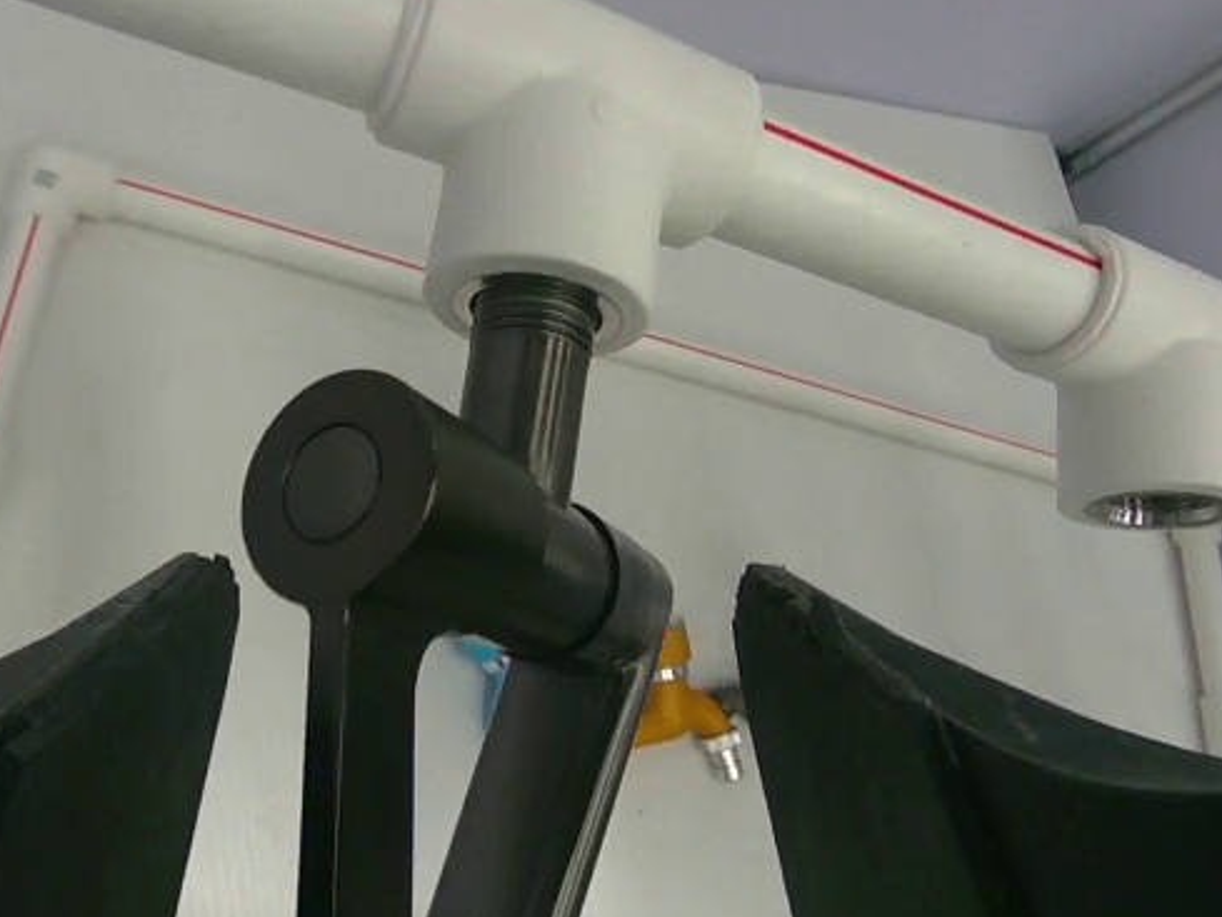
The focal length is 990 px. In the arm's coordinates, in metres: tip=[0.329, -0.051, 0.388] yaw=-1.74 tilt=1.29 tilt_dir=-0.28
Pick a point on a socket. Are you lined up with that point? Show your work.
Socket: at (541, 226)
Where the gripper would land if lowered vertically: (482, 575)
Gap right in the picture ≈ 0.001 m
Gap up in the picture ≈ 0.049 m
Picture right, in the arm's axes = (cos(yaw), sin(yaw)) = (cos(-1.74), sin(-1.74)) = (-0.168, -0.986)
Picture up, in the arm's axes = (-sin(yaw), cos(yaw)) = (0.986, -0.168)
Move = gap right × picture right + gap up × picture up = 0.001 × (-0.168, -0.986) + 0.049 × (0.986, -0.168) = (0.048, -0.009) m
New position = tip + move = (0.329, -0.051) + (0.048, -0.009) = (0.377, -0.060) m
Distance to move = √(0.048² + (-0.009)²) = 0.049 m
Lined up (within 0.02 m)? 0.049 ≥ 0.02, so no
